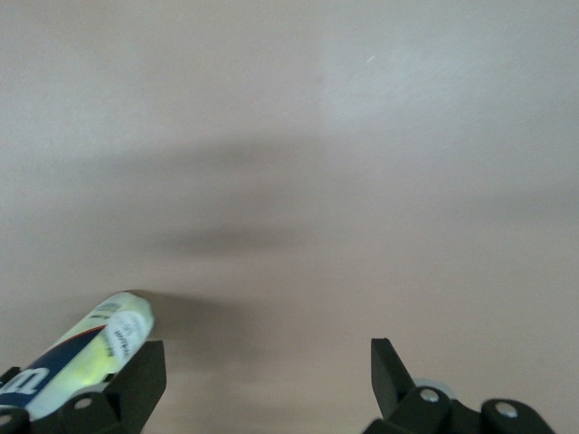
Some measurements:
less depth (the spot at (116, 170) vs the can at pixel (87, 353)): The can at pixel (87, 353)
more distant: the spot at (354, 99) or the spot at (97, 259): The spot at (97, 259)
estimated depth of the spot at (278, 288): 455 millimetres
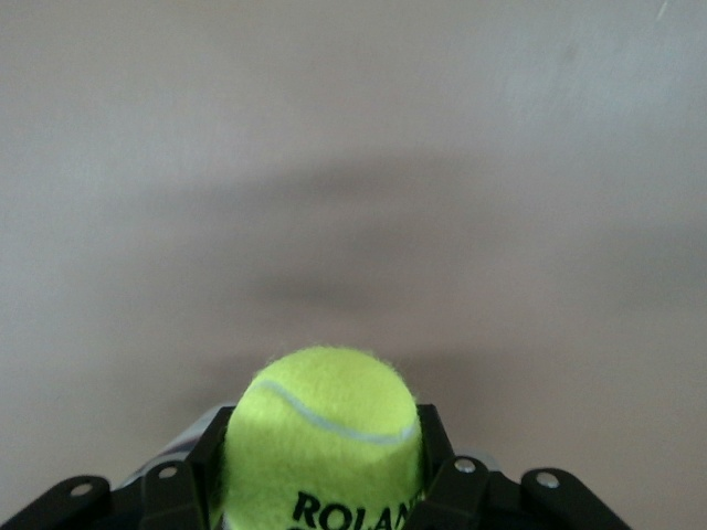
less depth (the spot at (420, 271) vs the ball at pixel (324, 437)): The ball at pixel (324, 437)
more distant: the spot at (40, 36) or the spot at (93, 317): The spot at (93, 317)
estimated depth of the spot at (201, 275): 422 millimetres
